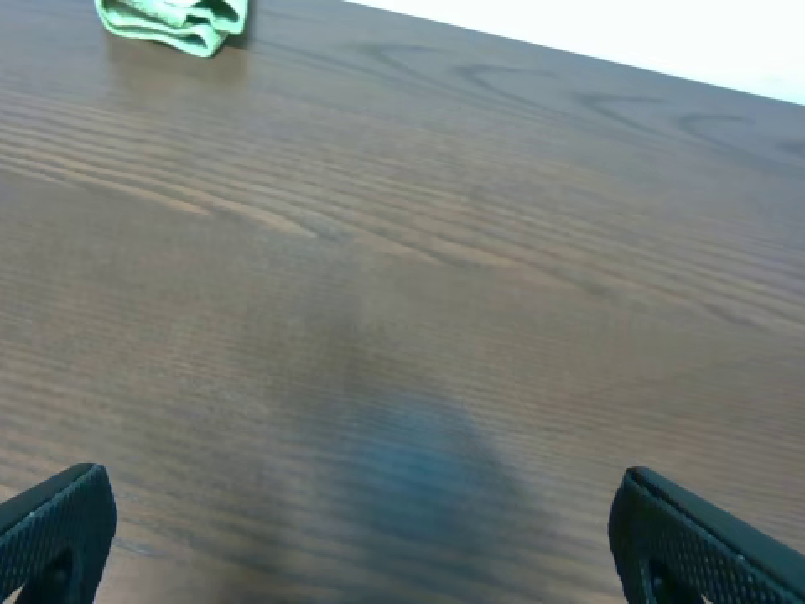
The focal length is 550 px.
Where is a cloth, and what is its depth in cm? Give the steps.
Pixel: (188, 24)
Opposite edges: (106, 28), (244, 28)
Span in pixels = 244 - 106 = 138 px
True span ≈ 10.5 cm
Depth = focal length × true span / span in pixels = 550 × 10.5 / 138 = 41.8 cm
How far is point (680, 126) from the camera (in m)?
0.486
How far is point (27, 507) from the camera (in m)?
0.074
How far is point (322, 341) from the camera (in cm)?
26.8
